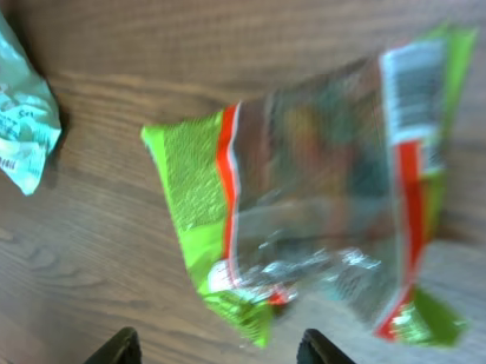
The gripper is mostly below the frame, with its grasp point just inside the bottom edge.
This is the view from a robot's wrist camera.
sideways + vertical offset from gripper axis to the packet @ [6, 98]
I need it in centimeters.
left 14.6 cm, then up 3.2 cm
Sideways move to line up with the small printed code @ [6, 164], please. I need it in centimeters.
left 15.9 cm
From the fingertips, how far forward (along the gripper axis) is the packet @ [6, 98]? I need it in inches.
7.7 in
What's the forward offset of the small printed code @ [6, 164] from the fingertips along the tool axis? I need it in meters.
0.199 m
